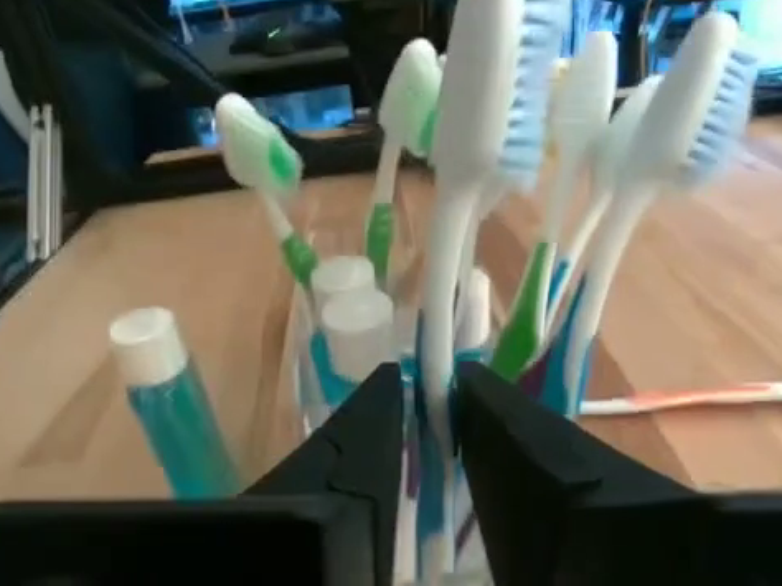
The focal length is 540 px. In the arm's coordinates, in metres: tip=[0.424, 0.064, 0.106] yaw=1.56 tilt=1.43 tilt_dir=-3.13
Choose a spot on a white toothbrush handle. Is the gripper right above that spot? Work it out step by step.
White toothbrush handle: at (464, 193)
Spot straight below the gripper: (437, 379)
Gap right in the image ~ 0.009 m
Gap up in the image ~ -0.003 m
Image right, in the arm's axes = (cos(yaw), sin(yaw)) = (cos(1.56), sin(1.56)) = (0.011, 1.000)
Image up, in the arm's axes = (-sin(yaw), cos(yaw)) = (-1.000, 0.011)
Move = gap right * image right + gap up * image up = 0.009 * (0.011, 1.000) + (-0.003) * (-1.000, 0.011) = (0.003, 0.009) m
New position = tip + move = (0.424, 0.064) + (0.003, 0.009) = (0.427, 0.073) m
Distance to move = sqrt(0.003**2 + 0.009**2) = 0.009 m
Lined up (within 0.02 m)? 0.009 < 0.02, so yes
